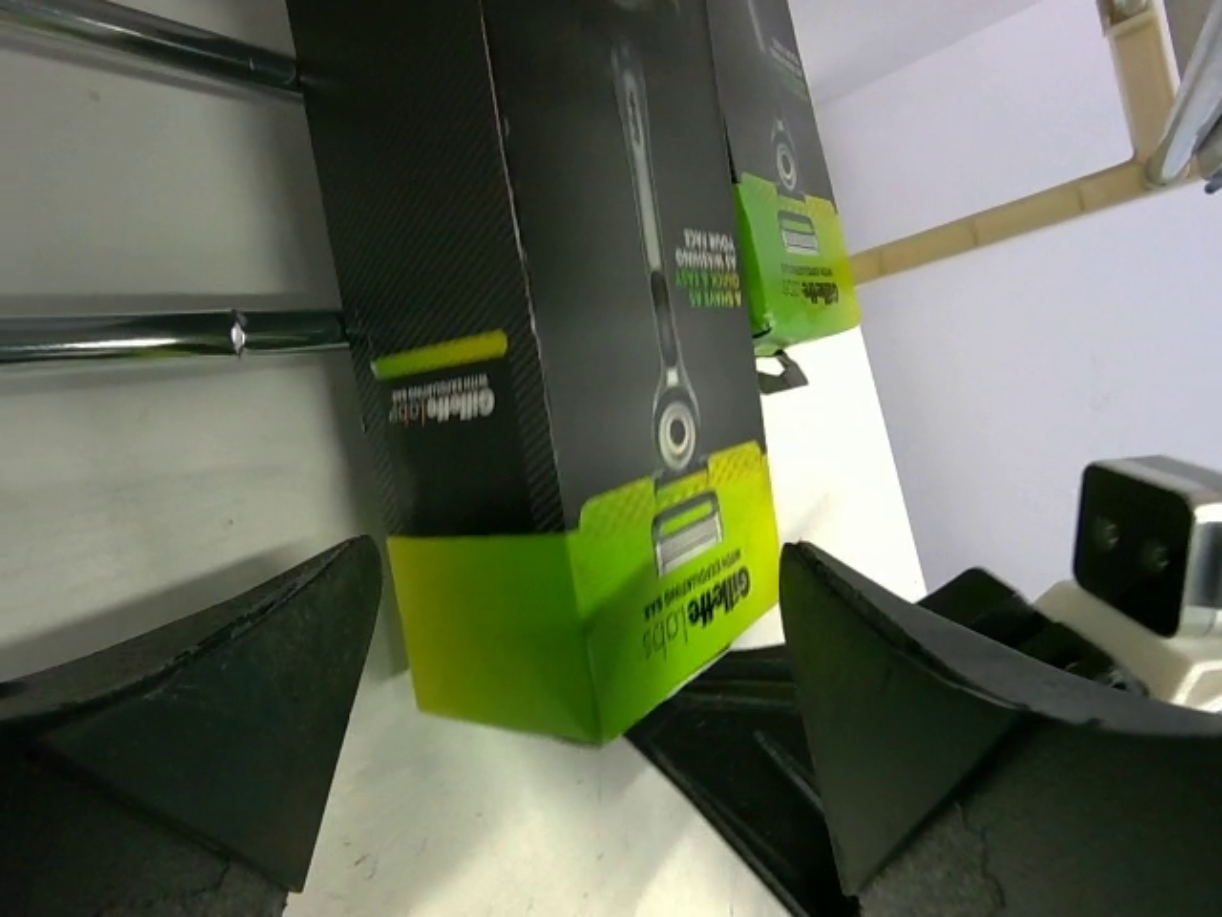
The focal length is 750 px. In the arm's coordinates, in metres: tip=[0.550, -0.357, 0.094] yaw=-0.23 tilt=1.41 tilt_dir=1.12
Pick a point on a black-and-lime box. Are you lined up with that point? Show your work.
Black-and-lime box: at (524, 163)
Going straight down, the gripper lands at: (582, 553)
Gap right in the picture ≈ -0.037 m
Gap up in the picture ≈ 0.063 m
Picture right, in the arm's axes = (cos(yaw), sin(yaw)) = (cos(-0.23), sin(-0.23)) = (0.974, -0.228)
Picture up, in the arm's axes = (-sin(yaw), cos(yaw)) = (0.228, 0.974)
Move = gap right × picture right + gap up × picture up = -0.037 × (0.974, -0.228) + 0.063 × (0.228, 0.974) = (-0.022, 0.070) m
Target = tip + move = (0.550, -0.357) + (-0.022, 0.070) = (0.528, -0.287) m
Length of the move = √((-0.022)² + 0.070²) = 0.073 m
Lined up (within 0.02 m)? 0.073 ≥ 0.02, so no
